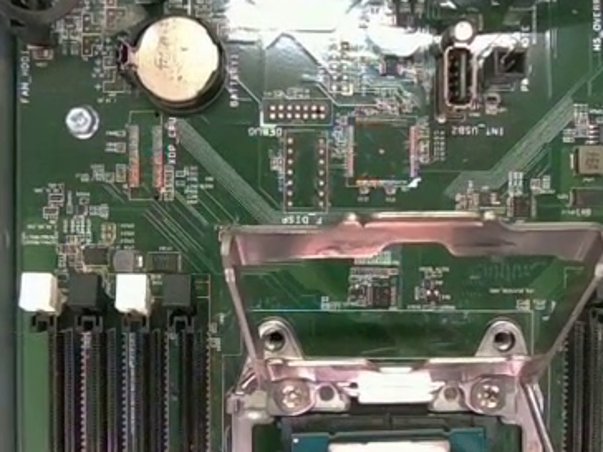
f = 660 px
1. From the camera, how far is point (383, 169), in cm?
16.1 cm
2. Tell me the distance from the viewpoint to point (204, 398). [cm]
16.0 cm
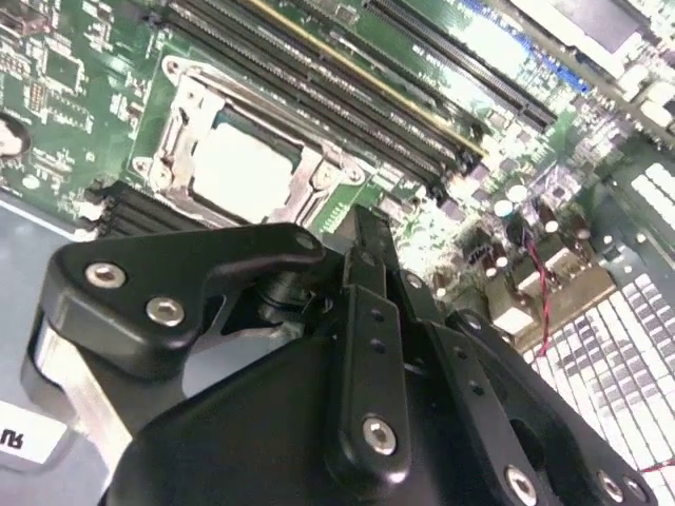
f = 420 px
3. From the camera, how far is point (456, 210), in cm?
20.9 cm
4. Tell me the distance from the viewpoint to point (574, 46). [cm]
10.1 cm
